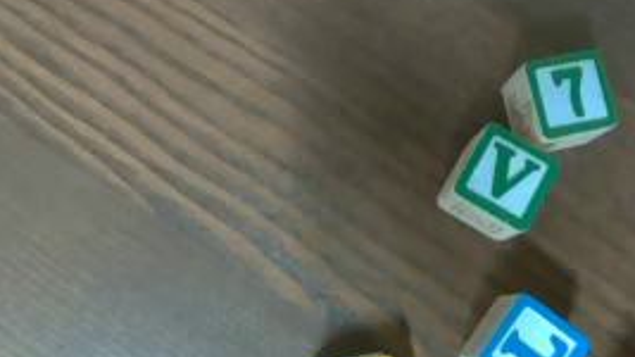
Q: Does pixel (288, 108) lie beyond 70cm of the camera?
(1) No (2) Yes
A: (1) No
Q: Distance of pixel (362, 310) from the lens?
(1) 42.0cm (2) 14.6cm (3) 20.7cm (4) 29.5cm
A: (4) 29.5cm
Q: Where along the depth axis is pixel (479, 124), counting from the camera?
(1) 45.1cm (2) 65.4cm (3) 94.8cm (4) 31.1cm
A: (4) 31.1cm
Q: How far is pixel (3, 203) from where the picture was taken?
(1) 14.9cm (2) 29.6cm
A: (2) 29.6cm
Q: Tell me the distance from the viewpoint to pixel (265, 139).
(1) 128.0cm (2) 62.6cm (3) 30.6cm (4) 261.9cm
A: (3) 30.6cm
